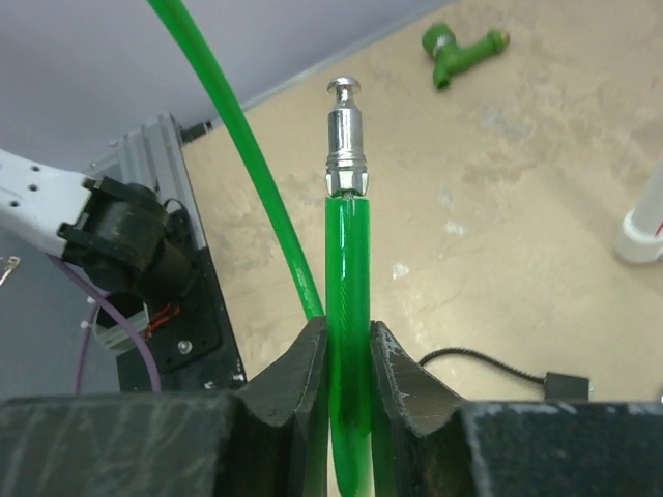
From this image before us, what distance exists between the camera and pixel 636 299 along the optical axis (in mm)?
357

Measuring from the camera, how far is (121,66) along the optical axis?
2.004ft

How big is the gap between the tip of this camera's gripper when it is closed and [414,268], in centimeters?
29.9

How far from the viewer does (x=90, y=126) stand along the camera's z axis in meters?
0.66

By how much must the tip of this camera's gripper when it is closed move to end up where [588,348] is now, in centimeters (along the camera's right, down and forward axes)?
(20.3, 5.3, 20.3)

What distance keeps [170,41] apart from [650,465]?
68.8 cm

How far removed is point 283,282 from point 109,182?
0.19 metres

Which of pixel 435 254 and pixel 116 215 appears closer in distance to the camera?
pixel 116 215

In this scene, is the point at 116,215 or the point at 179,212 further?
the point at 179,212

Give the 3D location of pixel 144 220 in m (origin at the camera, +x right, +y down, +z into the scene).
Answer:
(-0.166, -0.025, 0.411)

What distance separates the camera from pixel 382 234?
46.8 cm

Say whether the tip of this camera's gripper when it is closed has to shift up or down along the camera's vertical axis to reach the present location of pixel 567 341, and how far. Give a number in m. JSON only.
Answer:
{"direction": "down", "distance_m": 0.049}

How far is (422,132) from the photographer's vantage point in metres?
0.52

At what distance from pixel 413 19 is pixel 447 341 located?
1.589 ft

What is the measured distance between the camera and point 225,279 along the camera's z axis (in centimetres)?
50.5

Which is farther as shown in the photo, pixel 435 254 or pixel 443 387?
pixel 435 254

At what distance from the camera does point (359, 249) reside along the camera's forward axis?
126 millimetres

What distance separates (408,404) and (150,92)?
2.227 ft

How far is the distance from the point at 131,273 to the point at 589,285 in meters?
0.41

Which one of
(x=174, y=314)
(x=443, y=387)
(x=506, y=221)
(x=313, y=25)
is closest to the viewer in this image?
(x=443, y=387)

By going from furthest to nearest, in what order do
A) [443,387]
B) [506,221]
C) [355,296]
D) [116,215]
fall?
[506,221]
[116,215]
[355,296]
[443,387]

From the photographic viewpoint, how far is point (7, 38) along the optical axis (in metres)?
0.55

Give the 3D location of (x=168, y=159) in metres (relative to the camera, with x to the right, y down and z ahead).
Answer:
(-0.223, -0.122, 0.632)

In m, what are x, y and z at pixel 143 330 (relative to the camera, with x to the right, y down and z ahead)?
(-0.201, 0.089, 0.492)

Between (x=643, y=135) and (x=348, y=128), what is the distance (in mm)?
437

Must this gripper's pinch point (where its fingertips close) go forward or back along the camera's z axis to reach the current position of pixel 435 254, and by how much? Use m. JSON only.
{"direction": "forward", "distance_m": 0.290}

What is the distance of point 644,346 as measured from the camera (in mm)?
338
